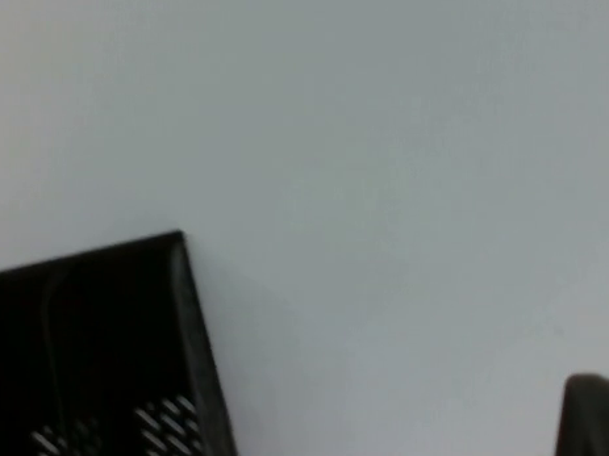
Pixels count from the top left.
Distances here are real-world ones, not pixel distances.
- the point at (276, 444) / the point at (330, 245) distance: 6.7 inches
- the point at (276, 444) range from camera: 25.6 inches
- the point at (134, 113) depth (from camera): 23.3 inches
